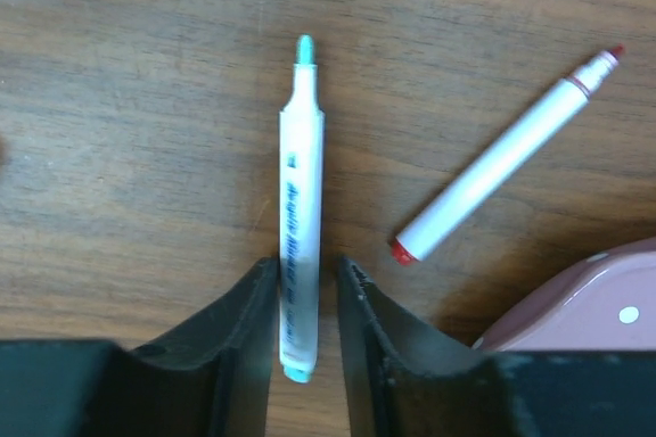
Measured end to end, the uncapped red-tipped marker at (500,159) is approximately 3 inches.
